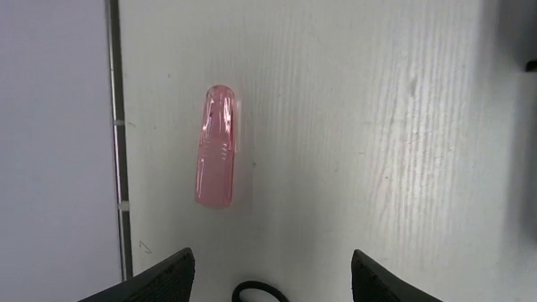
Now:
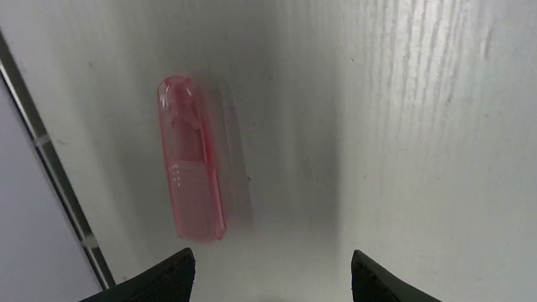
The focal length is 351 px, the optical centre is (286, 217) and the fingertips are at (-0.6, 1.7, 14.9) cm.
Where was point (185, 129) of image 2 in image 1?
[219, 119]
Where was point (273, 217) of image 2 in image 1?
[268, 196]
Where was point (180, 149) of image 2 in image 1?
[212, 133]
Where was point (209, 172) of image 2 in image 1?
[228, 154]
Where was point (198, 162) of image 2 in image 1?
[223, 144]
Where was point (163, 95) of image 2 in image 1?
[210, 95]
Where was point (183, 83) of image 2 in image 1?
[225, 90]
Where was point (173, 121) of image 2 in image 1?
[212, 112]
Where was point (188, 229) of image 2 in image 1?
[204, 195]
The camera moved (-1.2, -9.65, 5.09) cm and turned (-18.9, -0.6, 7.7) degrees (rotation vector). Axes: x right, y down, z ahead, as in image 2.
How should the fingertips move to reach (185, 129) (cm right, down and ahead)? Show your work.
Match in image 1: (219, 119)
Lens distortion: small
With the camera's turn undone = (219, 119) rotated by (18.9, 0.6, -7.7) degrees = (189, -11)
Shift in y = -11 - 129 = -140 px
Pixels from centre = -11 - 217 = -228 px
Depth = (focal length * move down - pixels from centre * move ahead) / shift = (351 * (-9.65) - (-228) * 5.09) / (-140) = (-3387.15 - (-1160.52)) / (-140) = -2226.63 / (-140) = 15.9 cm
Right of the camera = (x - centre x) * depth / focal length = (185 - 286) * 15.9 / 351 = -4.6 cm
Down from the camera = (y - centre y) * depth / focal length = (129 - 217) * 15.9 / 351 = -4.0 cm
From the fingertips = (right, down, depth) - fingertips = (-4.6, -4.0, 15.9) - (-0.6, 1.7, 14.9) = (-4.0, -5.7, 1.0) cm
Between the fingers? no
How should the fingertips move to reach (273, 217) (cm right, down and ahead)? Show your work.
Match in image 1: (268, 196)
Lens distortion: small
With the camera's turn undone = (268, 196) rotated by (18.9, 0.6, -7.7) degrees = (259, 76)
Shift in y = 76 - 217 = -141 px
Pixels from centre = 76 - 217 = -141 px
Depth = (focal length * move down - pixels from centre * move ahead) / shift = (351 * (-9.65) - (-141) * 5.09) / (-141) = (-3387.15 - (-717.69)) / (-141) = -2669.46 / (-141) = 18.9 cm
Right of the camera = (x - centre x) * depth / focal length = (273 - 286) * 18.9 / 351 = -0.7 cm
Down from the camera = (y - centre y) * depth / focal length = (217 - 217) * 18.9 / 351 = 0.0 cm
From the fingertips = (right, down, depth) - fingertips = (-0.7, 0.0, 18.9) - (-0.6, 1.7, 14.9) = (-0.1, -1.7, 4.0) cm
Between the fingers? no
